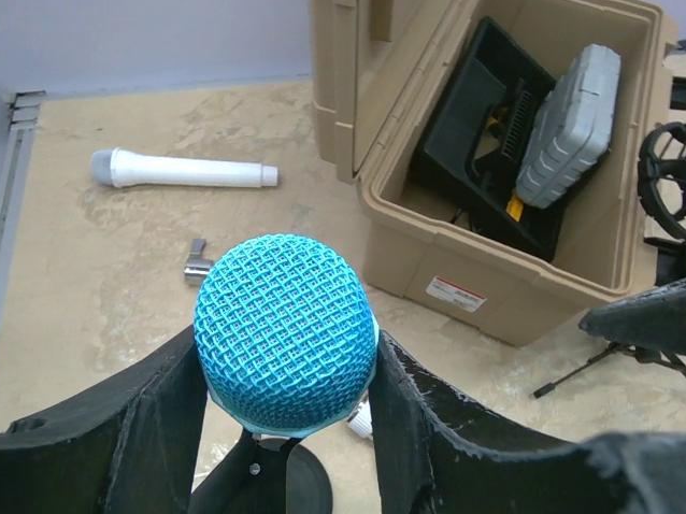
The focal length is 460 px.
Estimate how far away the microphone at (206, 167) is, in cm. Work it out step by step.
Actual size ≈ 22.8 cm
Endpoints: (90, 167), (276, 167)
Size in pixels = 276 − 90 = 186 px
Distance = focal length × actual size / size in pixels = 460 × 22.8 / 186 = 56.4 cm
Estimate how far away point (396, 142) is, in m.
0.420
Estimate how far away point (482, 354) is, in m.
0.509
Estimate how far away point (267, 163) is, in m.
0.630
